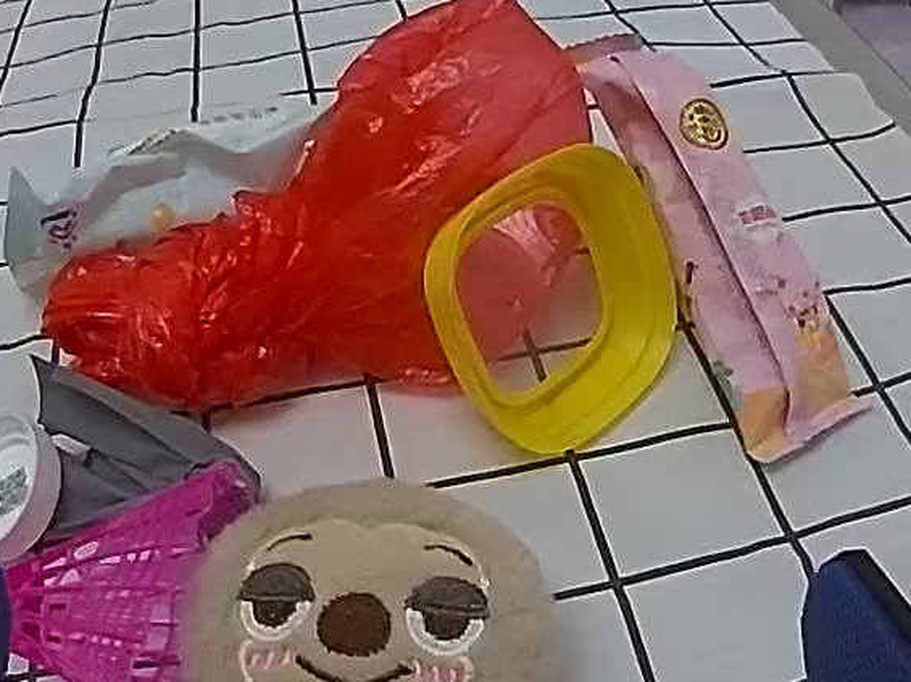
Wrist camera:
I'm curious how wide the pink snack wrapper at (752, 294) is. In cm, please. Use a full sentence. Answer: The width across the pink snack wrapper at (752, 294) works out to 3.1 centimeters.
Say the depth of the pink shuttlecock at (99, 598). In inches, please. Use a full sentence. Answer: The pink shuttlecock at (99, 598) sits 7.6 inches from the camera.
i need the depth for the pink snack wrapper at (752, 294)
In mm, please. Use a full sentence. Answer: The distance between the lens and the pink snack wrapper at (752, 294) is 248 millimeters.
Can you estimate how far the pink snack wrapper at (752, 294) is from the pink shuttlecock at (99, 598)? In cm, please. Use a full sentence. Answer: Measured point to point, the pink shuttlecock at (99, 598) and the pink snack wrapper at (752, 294) are 17.6 centimeters apart.
